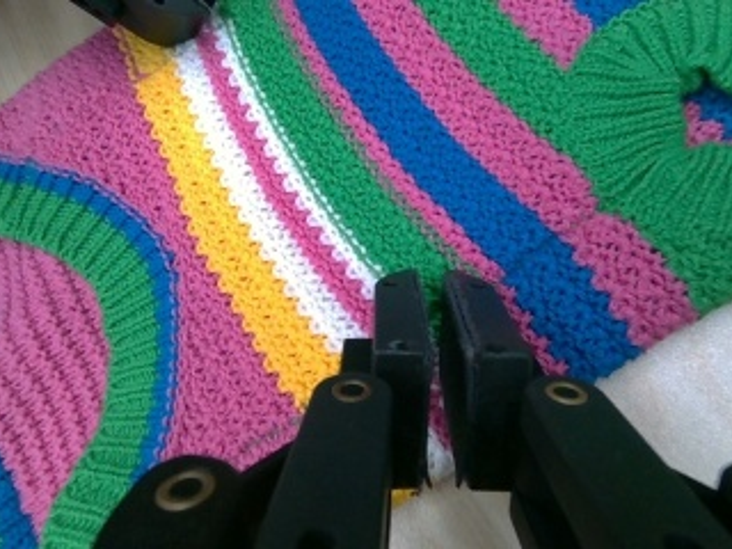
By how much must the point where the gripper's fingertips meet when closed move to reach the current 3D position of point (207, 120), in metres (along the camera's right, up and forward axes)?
(-0.052, 0.046, 0.016)

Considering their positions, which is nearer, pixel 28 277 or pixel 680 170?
pixel 680 170

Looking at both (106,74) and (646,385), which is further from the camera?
(106,74)

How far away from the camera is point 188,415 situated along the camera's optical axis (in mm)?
100

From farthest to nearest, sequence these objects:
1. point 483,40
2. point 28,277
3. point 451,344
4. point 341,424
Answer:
point 28,277
point 483,40
point 451,344
point 341,424

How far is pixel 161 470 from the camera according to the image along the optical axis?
57mm

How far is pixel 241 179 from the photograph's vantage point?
0.389 ft

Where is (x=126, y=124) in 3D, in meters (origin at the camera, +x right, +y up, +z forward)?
(-0.065, 0.041, 0.136)

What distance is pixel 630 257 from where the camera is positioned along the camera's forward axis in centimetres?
8.3

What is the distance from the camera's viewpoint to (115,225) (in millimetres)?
126

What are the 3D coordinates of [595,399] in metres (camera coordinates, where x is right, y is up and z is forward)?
(0.030, -0.016, 0.064)

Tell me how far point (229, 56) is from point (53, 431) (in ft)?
0.33

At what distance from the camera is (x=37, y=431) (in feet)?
0.38

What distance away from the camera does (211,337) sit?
4.11 inches

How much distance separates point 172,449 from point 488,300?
68 mm

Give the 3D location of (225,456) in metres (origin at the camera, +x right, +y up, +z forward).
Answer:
(-0.027, -0.035, 0.095)

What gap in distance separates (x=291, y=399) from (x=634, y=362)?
6.7cm

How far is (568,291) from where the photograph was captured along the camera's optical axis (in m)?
0.08

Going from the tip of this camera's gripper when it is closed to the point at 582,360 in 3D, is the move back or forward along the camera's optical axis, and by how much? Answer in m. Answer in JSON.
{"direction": "back", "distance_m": 0.029}

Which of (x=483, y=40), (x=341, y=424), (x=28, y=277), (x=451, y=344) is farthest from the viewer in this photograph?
(x=28, y=277)

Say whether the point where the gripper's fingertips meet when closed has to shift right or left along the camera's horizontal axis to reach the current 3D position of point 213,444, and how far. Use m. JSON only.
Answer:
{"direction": "left", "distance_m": 0.041}

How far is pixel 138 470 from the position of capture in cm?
9.9

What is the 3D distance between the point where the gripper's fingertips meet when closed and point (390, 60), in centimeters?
5.5

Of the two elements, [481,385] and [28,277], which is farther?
[28,277]

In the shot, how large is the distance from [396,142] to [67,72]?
0.370 feet

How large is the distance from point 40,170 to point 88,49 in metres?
0.04

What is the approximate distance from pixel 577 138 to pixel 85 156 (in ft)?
0.41
